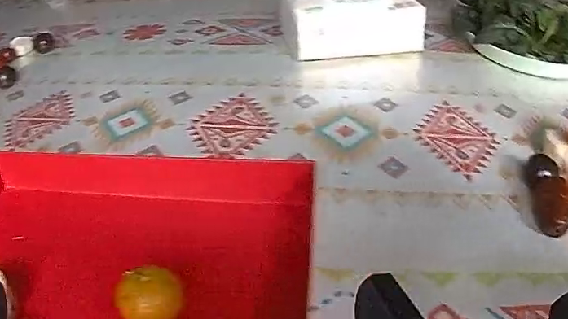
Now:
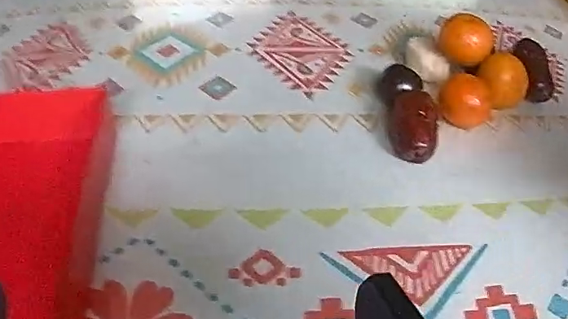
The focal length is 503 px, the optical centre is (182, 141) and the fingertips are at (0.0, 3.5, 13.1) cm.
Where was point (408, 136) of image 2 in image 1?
[550, 215]
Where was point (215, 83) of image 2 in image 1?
[391, 163]
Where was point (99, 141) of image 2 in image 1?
[315, 208]
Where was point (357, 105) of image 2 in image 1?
[506, 187]
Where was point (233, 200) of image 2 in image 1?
[416, 263]
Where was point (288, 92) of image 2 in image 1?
[451, 174]
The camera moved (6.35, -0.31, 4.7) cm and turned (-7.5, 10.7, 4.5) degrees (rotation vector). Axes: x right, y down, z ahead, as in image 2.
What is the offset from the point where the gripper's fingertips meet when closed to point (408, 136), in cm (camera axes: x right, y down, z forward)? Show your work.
Same point in image 1: (550, 215)
Lens distortion: too large to triangulate
Estimated depth ≈ 24.3 cm
Right of the camera ≈ 11.8 cm
Down from the camera ≈ -0.3 cm
From the fingertips = (right, down, depth) − fingertips = (11.8, -0.3, 24.3) − (0.0, 3.5, 13.1) = (11.8, -3.8, 11.2) cm
If I closed now, would that point be between the fingertips? no
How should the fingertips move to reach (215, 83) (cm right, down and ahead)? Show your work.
Same point in image 1: (391, 163)
Lens distortion: too large to triangulate
Estimated depth ≈ 31.8 cm
Right of the camera = (x − centre x) × depth / focal length = (215 − 182) × 31.8 / 503 = 2.1 cm
Down from the camera = (y − centre y) × depth / focal length = (83 − 141) × 31.8 / 503 = -3.7 cm
From the fingertips = (right, down, depth) − fingertips = (2.1, -3.7, 31.8) − (0.0, 3.5, 13.1) = (2.1, -7.2, 18.7) cm
If I closed now, would that point be between the fingertips? no
